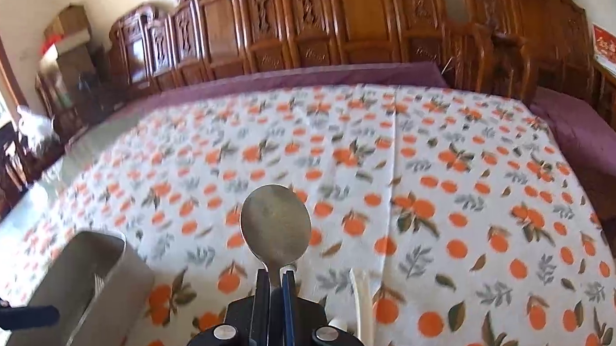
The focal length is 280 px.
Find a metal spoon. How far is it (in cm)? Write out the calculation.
Location: (275, 221)
Edges: (249, 248), (308, 214)
Size in pixels = √((308 - 249)² + (248 - 214)²) = 68 px
Physical size ≈ 3.7 cm
Distance from the camera = focal length × physical size / size in pixels = 280 × 3.7 / 68 = 15.2 cm
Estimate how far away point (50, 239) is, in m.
0.384
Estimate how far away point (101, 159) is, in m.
0.591
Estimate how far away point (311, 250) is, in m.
0.247
